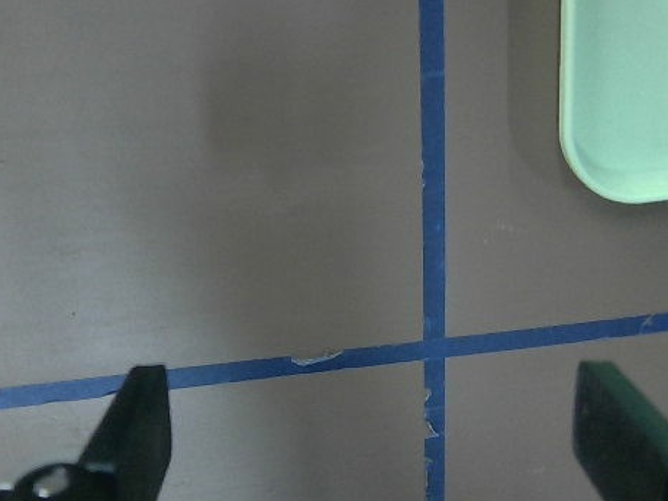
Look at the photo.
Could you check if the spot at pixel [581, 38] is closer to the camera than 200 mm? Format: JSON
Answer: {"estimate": false}
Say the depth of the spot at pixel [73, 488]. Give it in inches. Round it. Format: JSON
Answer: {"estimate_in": 4}
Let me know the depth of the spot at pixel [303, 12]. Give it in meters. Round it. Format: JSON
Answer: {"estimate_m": 0.25}
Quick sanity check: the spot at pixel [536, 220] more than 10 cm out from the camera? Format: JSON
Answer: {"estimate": true}
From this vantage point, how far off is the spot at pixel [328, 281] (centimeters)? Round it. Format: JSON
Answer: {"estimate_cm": 29}
